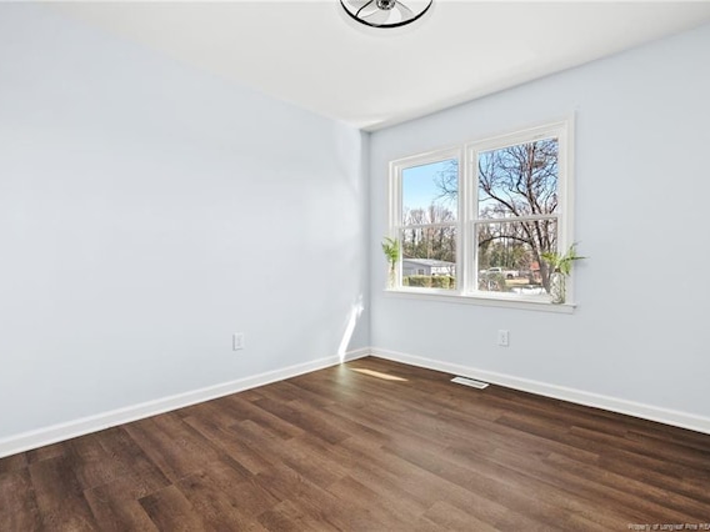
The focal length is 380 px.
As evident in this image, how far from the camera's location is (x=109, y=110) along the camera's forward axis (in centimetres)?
249

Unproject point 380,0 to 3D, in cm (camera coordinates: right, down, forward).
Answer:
(13, -139, 199)

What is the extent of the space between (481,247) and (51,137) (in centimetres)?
323

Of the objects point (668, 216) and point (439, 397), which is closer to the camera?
point (668, 216)

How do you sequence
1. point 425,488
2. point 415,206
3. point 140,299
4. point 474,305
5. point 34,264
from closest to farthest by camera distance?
point 425,488
point 34,264
point 140,299
point 474,305
point 415,206

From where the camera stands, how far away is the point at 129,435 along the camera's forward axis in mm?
2388

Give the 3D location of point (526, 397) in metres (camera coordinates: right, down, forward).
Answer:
(1.34, 1.03, 2.95)

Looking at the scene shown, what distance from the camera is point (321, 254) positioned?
3.80 m

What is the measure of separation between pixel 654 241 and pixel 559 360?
1070 millimetres

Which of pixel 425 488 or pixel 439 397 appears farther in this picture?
pixel 439 397

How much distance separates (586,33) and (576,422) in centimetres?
251

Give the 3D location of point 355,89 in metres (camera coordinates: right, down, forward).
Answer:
(0.01, -1.48, 3.19)

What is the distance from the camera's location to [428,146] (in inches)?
148

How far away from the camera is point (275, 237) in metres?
3.41

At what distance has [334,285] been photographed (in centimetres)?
392

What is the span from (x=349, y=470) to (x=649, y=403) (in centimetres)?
208

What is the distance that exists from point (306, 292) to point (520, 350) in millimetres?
1961

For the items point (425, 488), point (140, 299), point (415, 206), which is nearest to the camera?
point (425, 488)

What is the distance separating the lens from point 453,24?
231 cm

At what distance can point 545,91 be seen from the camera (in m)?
2.96

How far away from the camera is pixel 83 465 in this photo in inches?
80.8

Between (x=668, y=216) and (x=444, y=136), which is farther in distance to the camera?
(x=444, y=136)

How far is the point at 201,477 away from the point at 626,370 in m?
2.76
